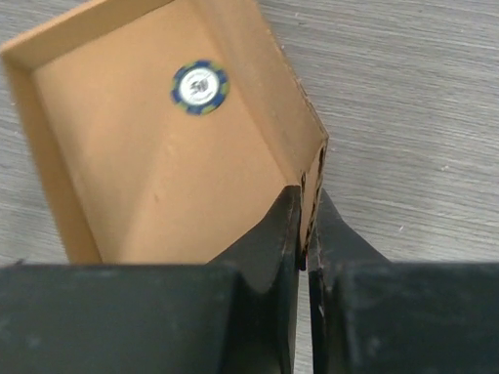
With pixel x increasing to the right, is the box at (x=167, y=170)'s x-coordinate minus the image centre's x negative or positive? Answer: negative
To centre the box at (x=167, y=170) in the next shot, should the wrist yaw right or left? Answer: left
